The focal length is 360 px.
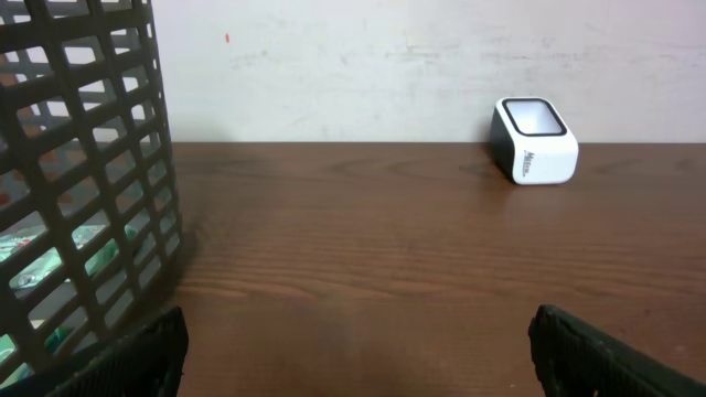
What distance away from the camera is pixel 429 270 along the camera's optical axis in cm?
35.2

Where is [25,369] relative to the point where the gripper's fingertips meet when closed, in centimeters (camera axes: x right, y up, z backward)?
(-17.0, -5.5, -8.9)

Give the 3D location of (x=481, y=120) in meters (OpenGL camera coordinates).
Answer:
(0.210, 0.131, -0.595)

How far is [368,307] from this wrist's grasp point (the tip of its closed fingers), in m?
0.227

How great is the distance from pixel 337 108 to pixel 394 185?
0.181 metres

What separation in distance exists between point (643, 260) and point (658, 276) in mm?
22

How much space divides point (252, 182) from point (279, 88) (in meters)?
0.171

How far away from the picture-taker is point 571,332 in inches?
2.99

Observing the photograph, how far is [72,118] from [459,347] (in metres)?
0.298

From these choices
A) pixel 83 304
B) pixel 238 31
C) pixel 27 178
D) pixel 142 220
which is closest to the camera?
pixel 27 178

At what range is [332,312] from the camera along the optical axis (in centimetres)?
30.8

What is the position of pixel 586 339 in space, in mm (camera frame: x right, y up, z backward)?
(47, -28, -72)

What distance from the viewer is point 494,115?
1.719 ft

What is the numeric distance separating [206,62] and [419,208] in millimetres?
398

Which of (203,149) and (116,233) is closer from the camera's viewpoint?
(116,233)

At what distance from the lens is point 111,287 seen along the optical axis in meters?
0.259

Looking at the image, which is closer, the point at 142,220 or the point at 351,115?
the point at 142,220

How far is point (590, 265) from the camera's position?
1.175 feet

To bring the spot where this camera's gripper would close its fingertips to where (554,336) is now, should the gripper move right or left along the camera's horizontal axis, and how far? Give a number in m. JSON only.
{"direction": "right", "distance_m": 0.046}

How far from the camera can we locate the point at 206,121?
602mm

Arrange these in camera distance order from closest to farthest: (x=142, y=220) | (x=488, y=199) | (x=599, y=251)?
(x=142, y=220)
(x=599, y=251)
(x=488, y=199)

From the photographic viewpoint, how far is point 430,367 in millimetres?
265

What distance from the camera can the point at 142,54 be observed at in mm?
247

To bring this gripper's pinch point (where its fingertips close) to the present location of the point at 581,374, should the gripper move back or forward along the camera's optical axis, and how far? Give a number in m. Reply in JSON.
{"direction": "back", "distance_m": 0.025}

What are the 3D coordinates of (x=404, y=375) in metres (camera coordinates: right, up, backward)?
(0.036, -0.128, -0.260)

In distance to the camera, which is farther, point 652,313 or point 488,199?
point 488,199

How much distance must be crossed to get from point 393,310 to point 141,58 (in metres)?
0.273
